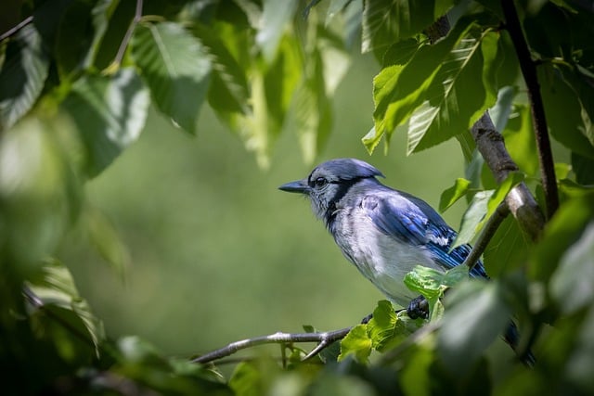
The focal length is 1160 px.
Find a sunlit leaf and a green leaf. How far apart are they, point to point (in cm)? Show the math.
Sunlit leaf: at (457, 92), depth ~ 95.3 cm
Green leaf: at (438, 87), depth ~ 94.8 cm
Offset in the image plane ~ 1.6 cm
Depth offset = 95.3 - 94.8 = 0.5 cm
Total distance = sqrt(offset in the image plane**2 + depth offset**2) = sqrt(1.6**2 + 0.5**2) = 1.7 cm
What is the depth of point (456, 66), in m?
0.950
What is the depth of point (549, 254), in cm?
74.3
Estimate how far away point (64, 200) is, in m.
0.747
